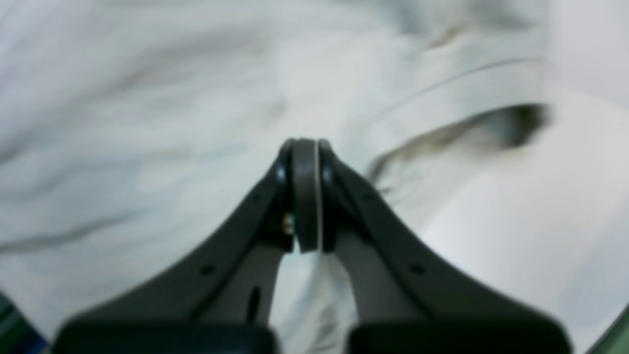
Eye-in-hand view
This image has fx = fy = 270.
Q: quick q: the point at 545,154 under 67 millimetres from the cam?
[A] Yes [B] No
A: B
Q: The point at 56,129 closer than 220 millimetres to the lens?
[A] No [B] Yes
A: B
Q: what depth is the point at 593,226 at
[A] 177 millimetres [B] 296 millimetres [C] 105 millimetres
A: A
Q: What's the z-distance of the point at 306,65 from the camera?
[A] 85 millimetres [B] 48 millimetres [C] 150 millimetres [D] 27 millimetres
A: C
Q: Could you estimate how far the point at 34,253 is from the camera?
[A] 337 millimetres [B] 163 millimetres
A: B
